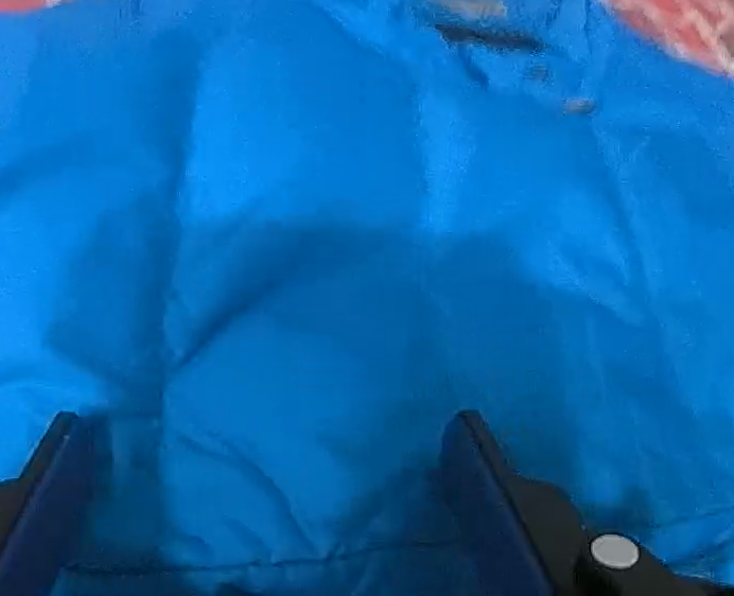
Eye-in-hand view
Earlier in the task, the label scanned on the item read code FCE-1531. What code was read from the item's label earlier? FCE-1531
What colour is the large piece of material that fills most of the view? Bright blue
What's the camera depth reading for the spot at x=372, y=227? That's 0.173 metres.
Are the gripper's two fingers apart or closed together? The two fingers are apart, with a wide gap between them.
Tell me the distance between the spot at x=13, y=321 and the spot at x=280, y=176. It's about 0.079 metres.
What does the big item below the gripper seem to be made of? Thin fabric
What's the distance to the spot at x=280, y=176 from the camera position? That's 0.169 metres.
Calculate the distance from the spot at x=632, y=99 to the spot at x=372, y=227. Looks like 0.190 metres.
